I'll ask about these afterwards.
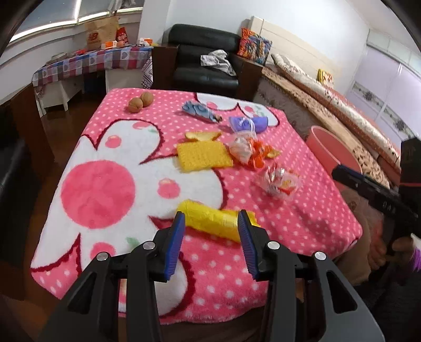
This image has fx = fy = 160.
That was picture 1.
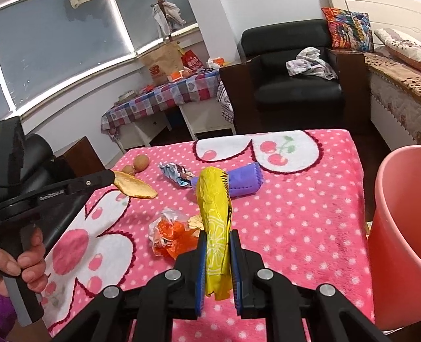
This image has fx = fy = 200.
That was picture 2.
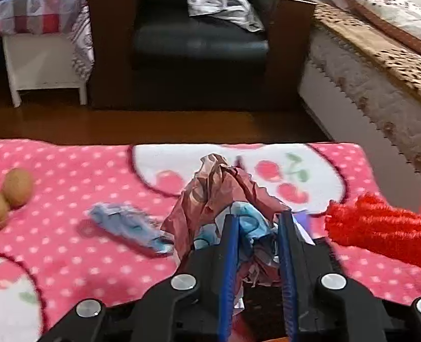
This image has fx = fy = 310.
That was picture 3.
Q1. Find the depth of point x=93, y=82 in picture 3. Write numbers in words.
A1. Forty-six inches

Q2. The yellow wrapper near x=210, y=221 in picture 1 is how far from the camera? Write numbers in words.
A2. Six inches

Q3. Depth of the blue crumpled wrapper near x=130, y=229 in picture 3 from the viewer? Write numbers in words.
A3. Ten inches

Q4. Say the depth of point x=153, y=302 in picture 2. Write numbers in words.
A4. Two inches

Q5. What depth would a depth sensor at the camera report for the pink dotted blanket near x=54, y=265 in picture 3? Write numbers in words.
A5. Nine inches

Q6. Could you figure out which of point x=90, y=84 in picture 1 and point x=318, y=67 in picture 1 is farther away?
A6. Point x=318, y=67 in picture 1

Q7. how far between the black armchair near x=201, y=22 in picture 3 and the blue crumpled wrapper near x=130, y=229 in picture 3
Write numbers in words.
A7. Forty-five inches

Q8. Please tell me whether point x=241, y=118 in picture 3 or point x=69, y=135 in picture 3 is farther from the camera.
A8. Point x=241, y=118 in picture 3

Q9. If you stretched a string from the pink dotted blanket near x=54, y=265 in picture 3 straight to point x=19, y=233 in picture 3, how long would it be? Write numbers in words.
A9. Two inches

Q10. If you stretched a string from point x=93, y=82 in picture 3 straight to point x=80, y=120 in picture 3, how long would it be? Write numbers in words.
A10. Seven inches

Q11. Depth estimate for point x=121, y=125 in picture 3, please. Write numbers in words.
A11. Forty-eight inches

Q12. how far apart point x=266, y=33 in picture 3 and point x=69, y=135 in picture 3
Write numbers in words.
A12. Thirty-five inches

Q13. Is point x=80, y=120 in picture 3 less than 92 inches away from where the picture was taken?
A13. Yes

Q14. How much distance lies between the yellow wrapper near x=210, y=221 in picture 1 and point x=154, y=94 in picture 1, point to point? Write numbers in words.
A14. Fourteen inches

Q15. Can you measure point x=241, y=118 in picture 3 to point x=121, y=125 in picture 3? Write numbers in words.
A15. Twenty inches

